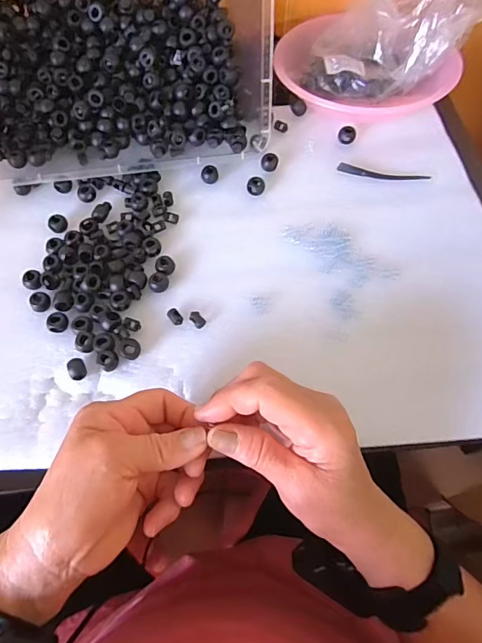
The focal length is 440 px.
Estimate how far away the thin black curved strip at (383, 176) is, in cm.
43.2
